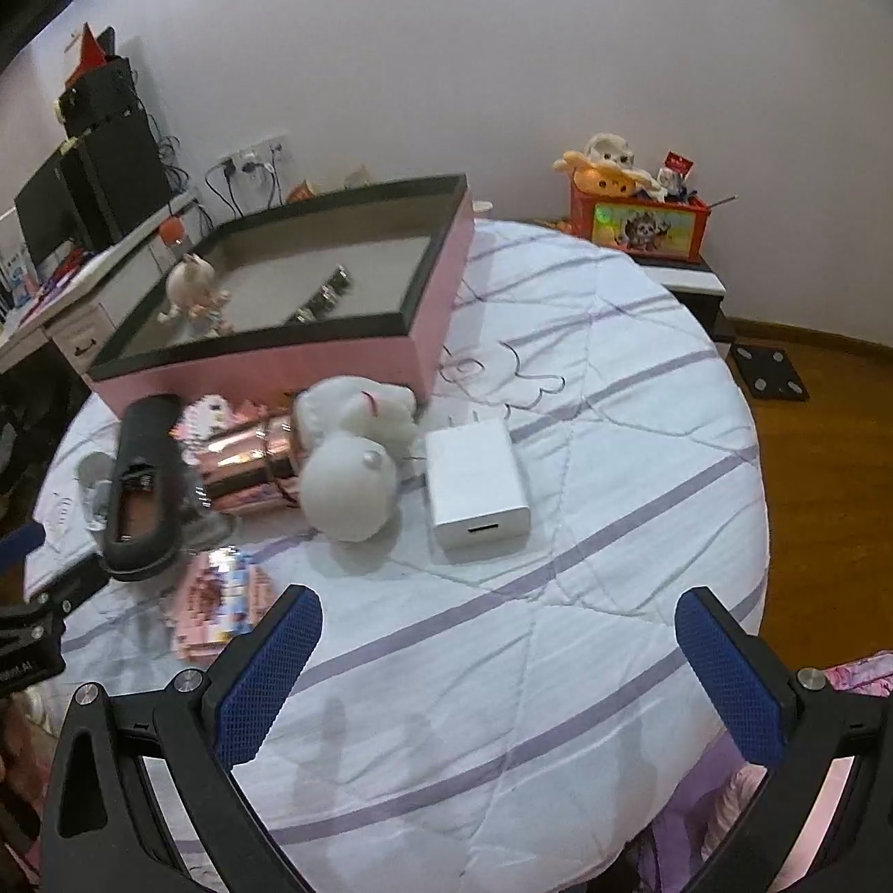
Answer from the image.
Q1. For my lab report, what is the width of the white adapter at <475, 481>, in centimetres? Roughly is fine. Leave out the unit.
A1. 4

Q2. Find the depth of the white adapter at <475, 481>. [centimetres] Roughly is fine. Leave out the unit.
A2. 17

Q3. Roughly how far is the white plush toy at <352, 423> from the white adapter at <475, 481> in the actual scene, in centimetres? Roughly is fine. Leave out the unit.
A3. 6

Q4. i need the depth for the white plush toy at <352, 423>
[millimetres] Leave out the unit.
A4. 170

